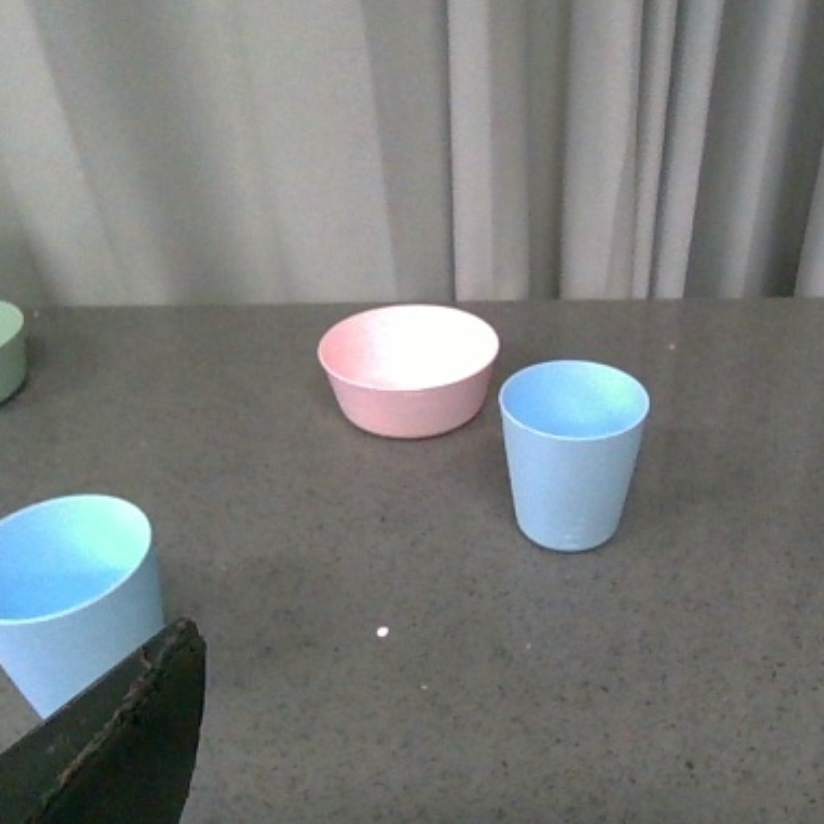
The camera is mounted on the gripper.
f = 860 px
The horizontal offset in the image from the tool tip to the cup at column 574, row 415 is 4 cm to the right.
Along the tool axis, the cup at column 574, row 415 sits beyond the tool tip by 35 cm.
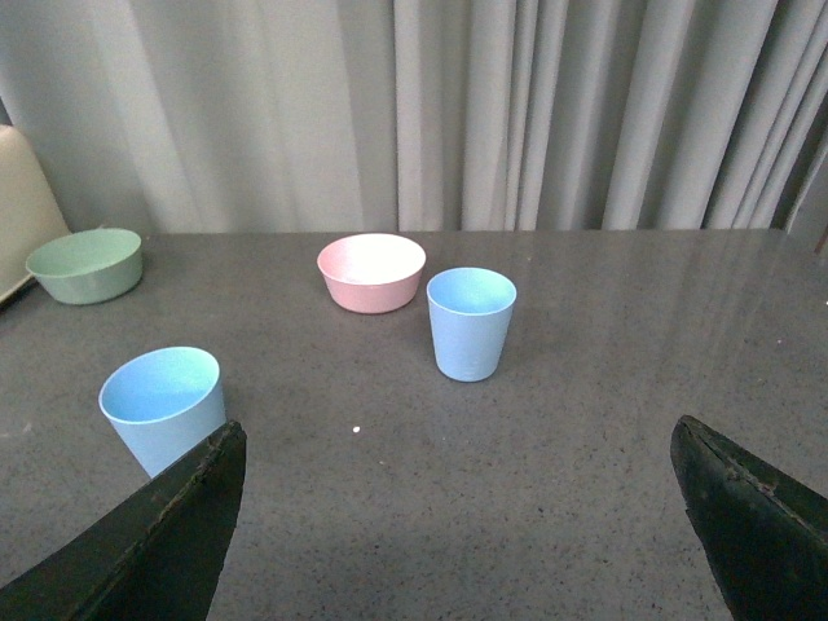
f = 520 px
The horizontal offset in the image from the tool tip to the cup at column 470, row 298 is 4 cm to the right.
Along the tool axis, the cup at column 470, row 298 sits beyond the tool tip by 35 cm.
